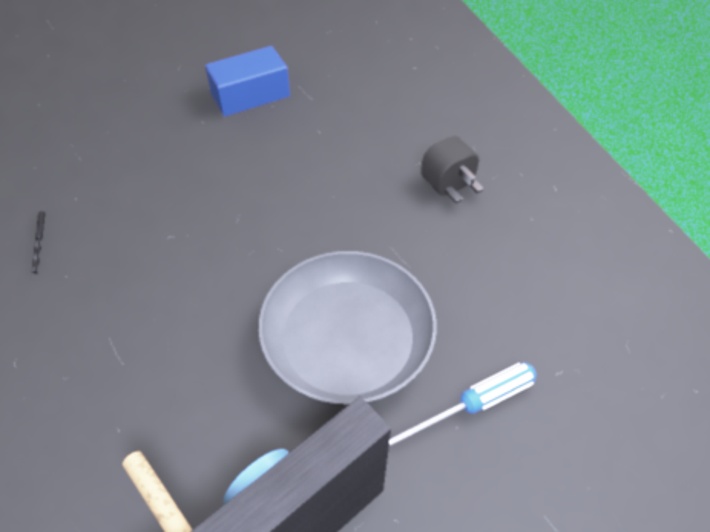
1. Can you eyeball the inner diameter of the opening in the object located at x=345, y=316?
11.9 cm
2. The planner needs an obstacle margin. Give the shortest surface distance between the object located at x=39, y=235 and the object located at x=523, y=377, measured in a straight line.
29.2 cm
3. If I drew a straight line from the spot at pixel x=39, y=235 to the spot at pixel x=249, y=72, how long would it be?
23.5 cm
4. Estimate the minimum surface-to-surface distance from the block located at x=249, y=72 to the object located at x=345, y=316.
20.9 cm
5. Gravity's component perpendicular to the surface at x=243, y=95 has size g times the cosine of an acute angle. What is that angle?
90 degrees
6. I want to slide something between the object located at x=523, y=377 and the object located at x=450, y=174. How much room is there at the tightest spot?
15.1 cm
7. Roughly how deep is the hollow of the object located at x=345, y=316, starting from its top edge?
1.9 cm
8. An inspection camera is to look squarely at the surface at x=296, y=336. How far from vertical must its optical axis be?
0 degrees
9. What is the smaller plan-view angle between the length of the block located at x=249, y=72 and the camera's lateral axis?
27 degrees
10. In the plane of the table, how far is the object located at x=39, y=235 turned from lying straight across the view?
78 degrees
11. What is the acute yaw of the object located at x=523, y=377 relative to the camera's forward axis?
62 degrees
